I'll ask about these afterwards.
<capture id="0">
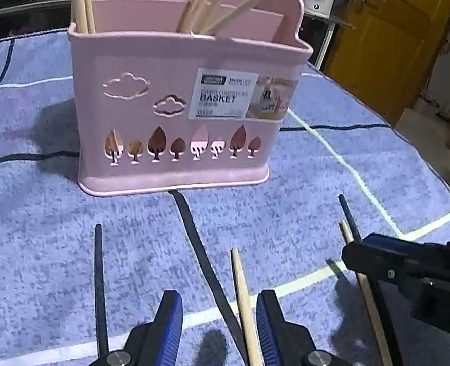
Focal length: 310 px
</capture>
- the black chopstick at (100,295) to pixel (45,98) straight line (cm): 23.0
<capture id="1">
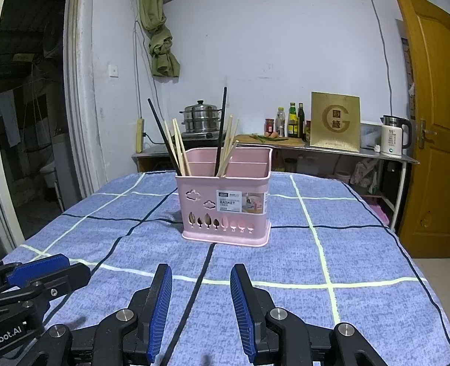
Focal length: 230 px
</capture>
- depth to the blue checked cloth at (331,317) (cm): 20.0
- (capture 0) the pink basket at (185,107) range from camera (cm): 18.4
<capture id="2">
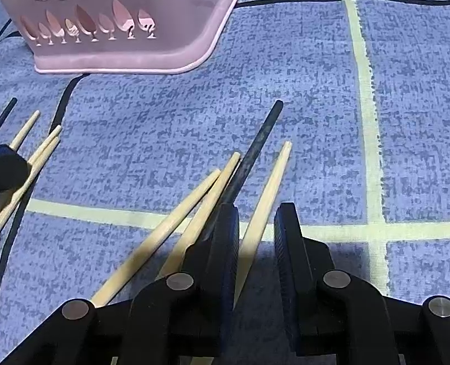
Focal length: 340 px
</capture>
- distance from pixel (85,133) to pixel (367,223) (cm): 14.6
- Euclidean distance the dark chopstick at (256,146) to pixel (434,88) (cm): 9.3
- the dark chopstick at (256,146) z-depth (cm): 14.7
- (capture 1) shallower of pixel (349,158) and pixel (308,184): pixel (308,184)
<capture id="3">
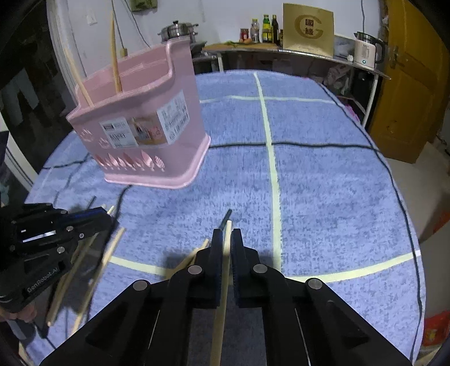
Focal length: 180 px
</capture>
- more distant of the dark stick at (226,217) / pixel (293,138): pixel (293,138)
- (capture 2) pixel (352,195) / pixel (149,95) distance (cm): 11.6
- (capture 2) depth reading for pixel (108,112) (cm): 17.8
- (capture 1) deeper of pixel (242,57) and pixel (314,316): pixel (242,57)
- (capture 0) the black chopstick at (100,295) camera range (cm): 14.7
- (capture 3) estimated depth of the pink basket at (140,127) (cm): 13.3
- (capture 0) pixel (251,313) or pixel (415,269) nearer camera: pixel (415,269)
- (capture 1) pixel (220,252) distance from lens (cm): 33.0
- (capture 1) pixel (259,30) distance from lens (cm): 148.0
